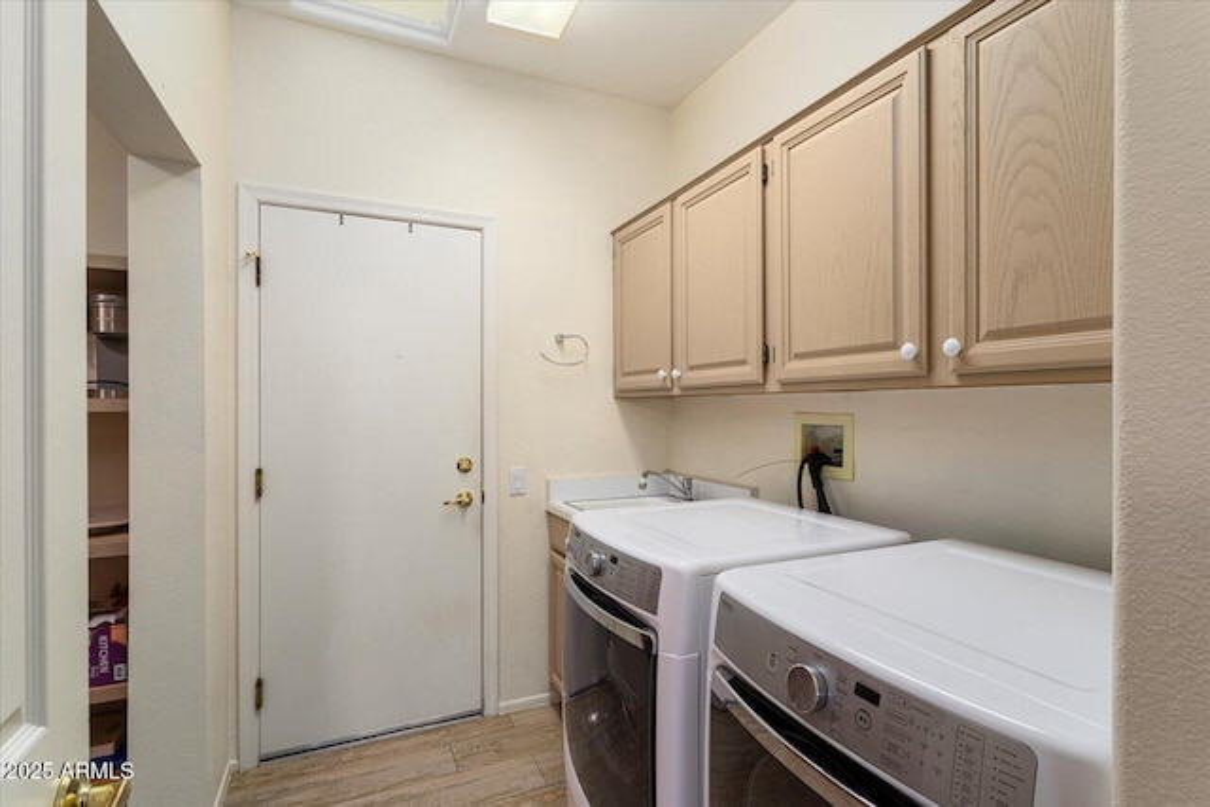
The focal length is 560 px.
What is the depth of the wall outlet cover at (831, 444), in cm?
187.2
